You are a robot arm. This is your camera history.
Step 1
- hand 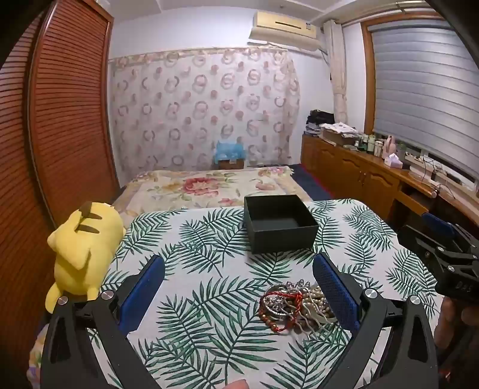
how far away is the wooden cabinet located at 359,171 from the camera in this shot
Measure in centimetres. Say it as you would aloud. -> One hundred thirty-six centimetres.
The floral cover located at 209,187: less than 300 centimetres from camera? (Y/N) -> Y.
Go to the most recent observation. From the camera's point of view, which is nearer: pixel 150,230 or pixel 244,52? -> Pixel 150,230.
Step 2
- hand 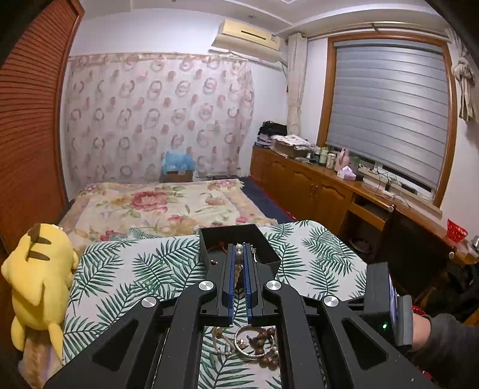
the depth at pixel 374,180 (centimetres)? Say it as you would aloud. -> One hundred thirty-four centimetres.
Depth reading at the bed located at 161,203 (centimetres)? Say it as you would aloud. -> One hundred thirteen centimetres.
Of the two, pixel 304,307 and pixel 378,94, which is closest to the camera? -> Pixel 304,307.
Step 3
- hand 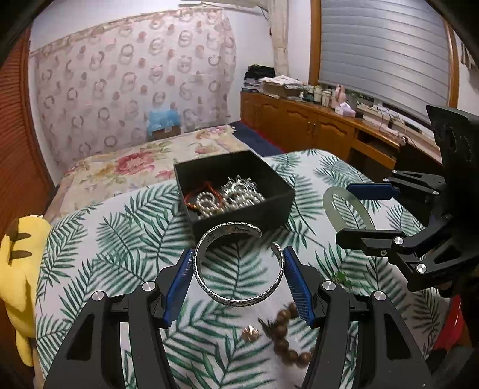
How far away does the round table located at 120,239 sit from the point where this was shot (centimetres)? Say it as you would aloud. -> Twenty-two centimetres.
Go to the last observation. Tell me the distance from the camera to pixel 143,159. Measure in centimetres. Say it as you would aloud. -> One hundred centimetres.
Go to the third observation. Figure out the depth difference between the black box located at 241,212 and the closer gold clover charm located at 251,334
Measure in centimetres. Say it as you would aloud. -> Five centimetres.
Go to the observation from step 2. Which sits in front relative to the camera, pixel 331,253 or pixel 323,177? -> Pixel 331,253.
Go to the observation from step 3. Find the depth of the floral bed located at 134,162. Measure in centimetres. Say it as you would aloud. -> Ninety-nine centimetres.
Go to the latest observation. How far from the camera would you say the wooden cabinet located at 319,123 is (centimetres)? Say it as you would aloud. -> One hundred twenty-eight centimetres.
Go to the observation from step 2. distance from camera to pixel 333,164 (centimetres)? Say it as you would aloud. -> One hundred sixty-four centimetres.
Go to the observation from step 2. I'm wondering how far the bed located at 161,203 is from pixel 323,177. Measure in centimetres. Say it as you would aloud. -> One hundred thirty centimetres.
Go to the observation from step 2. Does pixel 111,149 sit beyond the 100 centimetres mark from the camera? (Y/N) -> Y.
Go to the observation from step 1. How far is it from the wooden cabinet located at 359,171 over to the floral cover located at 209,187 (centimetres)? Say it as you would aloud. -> One hundred twenty-eight centimetres.
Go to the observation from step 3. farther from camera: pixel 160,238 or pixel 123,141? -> Pixel 123,141.
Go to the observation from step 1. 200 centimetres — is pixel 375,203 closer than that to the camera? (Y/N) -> Y.
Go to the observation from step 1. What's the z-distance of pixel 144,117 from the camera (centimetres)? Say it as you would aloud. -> One hundred seventy-five centimetres.
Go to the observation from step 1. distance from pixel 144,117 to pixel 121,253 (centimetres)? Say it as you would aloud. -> One hundred ninety-nine centimetres.
